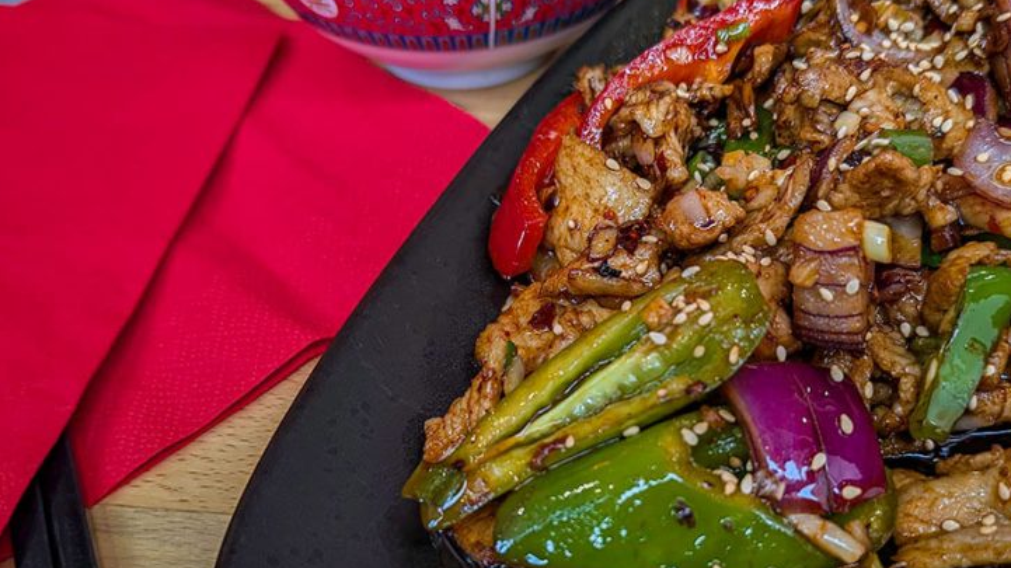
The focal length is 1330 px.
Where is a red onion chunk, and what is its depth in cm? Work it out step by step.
Position in the image: (808, 436)
Endpoints: (746, 366), (864, 501)
Size in the image = √((864 − 746)² + (501 − 366)²) = 179 px
True size ≈ 3.3 cm
Depth = focal length × true size ÷ size in the image = 1330 × 3.3 ÷ 179 = 24.5 cm
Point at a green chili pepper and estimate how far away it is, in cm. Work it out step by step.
Position in the image: (663, 522)
Endpoints: (501, 508), (882, 543)
Size in the image = √((882 − 501)² + (543 − 508)²) = 383 px
True size ≈ 6.9 cm
Depth = focal length × true size ÷ size in the image = 1330 × 6.9 ÷ 383 = 24.0 cm
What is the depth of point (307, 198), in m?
0.349
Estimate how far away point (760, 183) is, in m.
0.289
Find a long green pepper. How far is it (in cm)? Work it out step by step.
Position in the image: (600, 389)
Endpoints: (422, 504), (759, 288)
Size in the image = √((759 − 422)² + (504 − 288)²) = 400 px
True size ≈ 7.6 cm
Depth = focal length × true size ÷ size in the image = 1330 × 7.6 ÷ 400 = 25.3 cm
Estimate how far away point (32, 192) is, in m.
0.343
